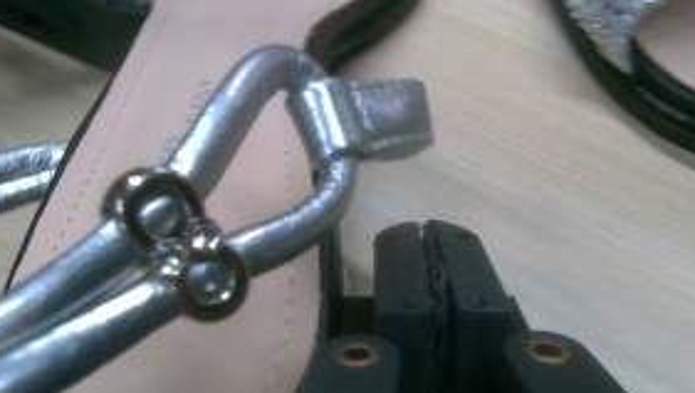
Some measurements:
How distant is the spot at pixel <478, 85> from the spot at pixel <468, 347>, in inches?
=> About 4.0in.
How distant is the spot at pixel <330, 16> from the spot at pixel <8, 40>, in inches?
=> About 4.5in.
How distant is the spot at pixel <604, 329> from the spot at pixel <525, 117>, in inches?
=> About 2.5in.
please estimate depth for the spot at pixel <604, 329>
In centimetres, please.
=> Roughly 11.7cm from the viewpoint.
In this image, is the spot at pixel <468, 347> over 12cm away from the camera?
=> no
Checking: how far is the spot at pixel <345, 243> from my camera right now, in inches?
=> The spot at pixel <345, 243> sits about 5.3in away.
